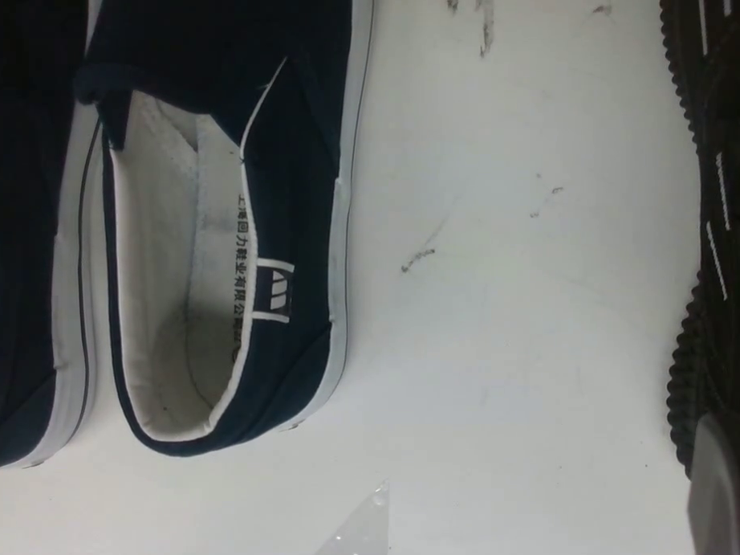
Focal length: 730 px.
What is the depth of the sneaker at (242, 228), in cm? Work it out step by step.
Physical size ≈ 9.1 cm
Edges: (106, 228), (346, 228)
Apparent size = 346 - 106 = 240 px
Depth = focal length * physical size / apparent size = 730 * 9.1 / 240 = 27.7 cm
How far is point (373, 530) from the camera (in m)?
0.32
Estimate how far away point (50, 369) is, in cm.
31.2
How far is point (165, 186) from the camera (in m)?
0.30
